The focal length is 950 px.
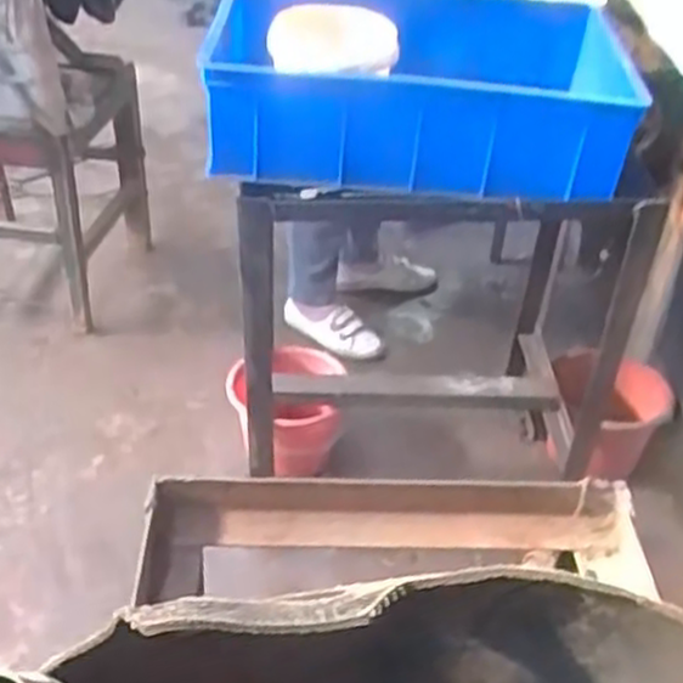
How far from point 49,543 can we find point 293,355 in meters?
0.535

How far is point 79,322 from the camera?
209.8cm

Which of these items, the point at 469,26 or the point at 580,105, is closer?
the point at 580,105

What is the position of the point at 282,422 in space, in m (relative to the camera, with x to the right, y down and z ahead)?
(-0.098, 0.135, 1.568)

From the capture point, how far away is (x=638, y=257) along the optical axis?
1.225 m

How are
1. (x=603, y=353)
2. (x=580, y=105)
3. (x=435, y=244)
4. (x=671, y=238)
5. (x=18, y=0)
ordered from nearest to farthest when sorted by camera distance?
(x=580, y=105), (x=603, y=353), (x=18, y=0), (x=671, y=238), (x=435, y=244)

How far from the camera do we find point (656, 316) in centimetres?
179.7

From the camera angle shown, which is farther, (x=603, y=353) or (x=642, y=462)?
(x=642, y=462)

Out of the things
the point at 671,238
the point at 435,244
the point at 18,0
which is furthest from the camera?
the point at 435,244

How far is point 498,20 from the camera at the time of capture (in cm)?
139.5

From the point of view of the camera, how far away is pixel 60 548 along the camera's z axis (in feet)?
5.222

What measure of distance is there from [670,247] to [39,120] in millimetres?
1145

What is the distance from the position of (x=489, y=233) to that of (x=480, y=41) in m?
1.079

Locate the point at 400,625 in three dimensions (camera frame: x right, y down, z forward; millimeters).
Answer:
(33, 159, 522)

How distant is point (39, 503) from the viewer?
166.8 centimetres

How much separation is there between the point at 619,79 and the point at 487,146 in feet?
0.594

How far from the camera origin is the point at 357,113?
1.105m

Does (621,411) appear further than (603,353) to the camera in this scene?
Yes

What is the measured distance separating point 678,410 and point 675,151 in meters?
0.448

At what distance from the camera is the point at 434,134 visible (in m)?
1.124

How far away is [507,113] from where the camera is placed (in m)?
1.112

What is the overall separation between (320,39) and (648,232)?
1.649ft

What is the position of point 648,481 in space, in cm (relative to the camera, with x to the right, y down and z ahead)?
(56.2, 25.8, 173.2)
